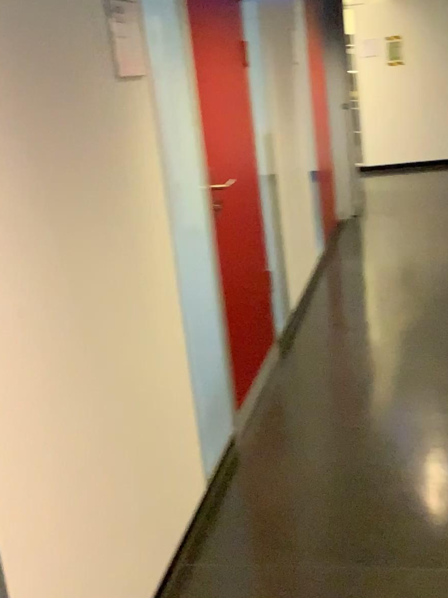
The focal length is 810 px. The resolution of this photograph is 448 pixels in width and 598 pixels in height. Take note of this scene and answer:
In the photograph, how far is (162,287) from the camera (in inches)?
103

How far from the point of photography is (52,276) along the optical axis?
187 cm

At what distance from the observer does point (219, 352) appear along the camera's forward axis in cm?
329

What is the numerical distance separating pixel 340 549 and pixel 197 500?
586mm

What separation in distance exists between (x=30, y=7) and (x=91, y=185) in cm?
48

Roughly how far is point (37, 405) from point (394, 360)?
8.35 ft

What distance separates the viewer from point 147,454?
2.41 meters

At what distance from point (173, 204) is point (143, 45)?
56 centimetres

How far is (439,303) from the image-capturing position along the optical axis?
4.75 metres

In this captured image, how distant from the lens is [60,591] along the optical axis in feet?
5.94

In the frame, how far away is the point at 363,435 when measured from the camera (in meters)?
3.24

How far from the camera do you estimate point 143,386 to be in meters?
2.41

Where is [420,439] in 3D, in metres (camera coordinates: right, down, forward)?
(0.77, 0.55, 3.14)

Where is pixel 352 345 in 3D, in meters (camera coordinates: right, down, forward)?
(0.68, 0.24, 4.27)

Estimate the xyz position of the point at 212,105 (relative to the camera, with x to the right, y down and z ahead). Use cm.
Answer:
(-5, -82, 340)

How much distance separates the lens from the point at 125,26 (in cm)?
238
